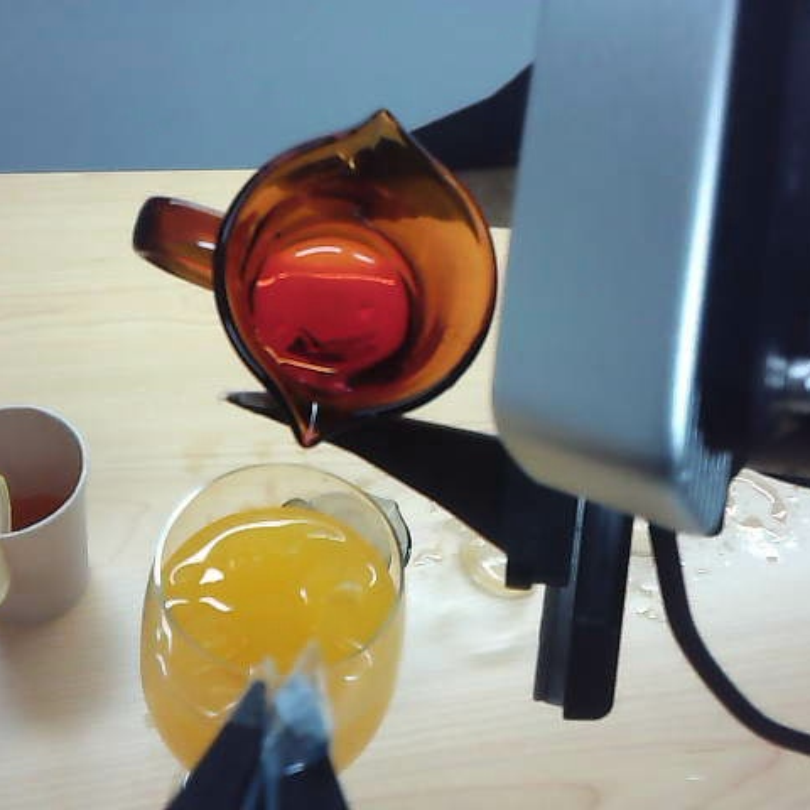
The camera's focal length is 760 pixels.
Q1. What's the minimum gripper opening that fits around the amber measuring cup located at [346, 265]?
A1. 57 mm

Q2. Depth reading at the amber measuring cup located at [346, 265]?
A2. 164 mm

